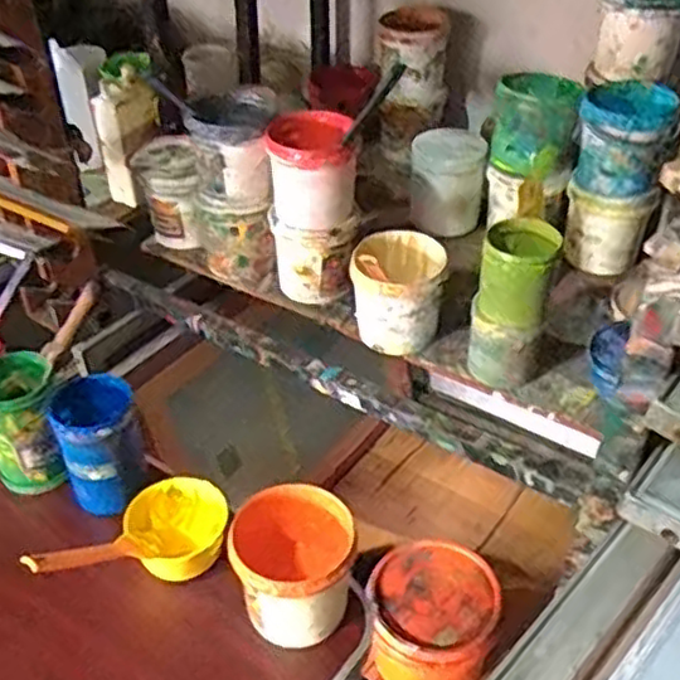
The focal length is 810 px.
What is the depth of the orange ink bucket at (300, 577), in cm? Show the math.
Endpoints: (291, 483), (291, 649)
Real size ≈ 17.6 cm
Size in pixels = 649 − 483 = 166 px
Distance from the camera = focal length × real size / size in pixels = 810 × 17.6 / 166 = 85.9 cm
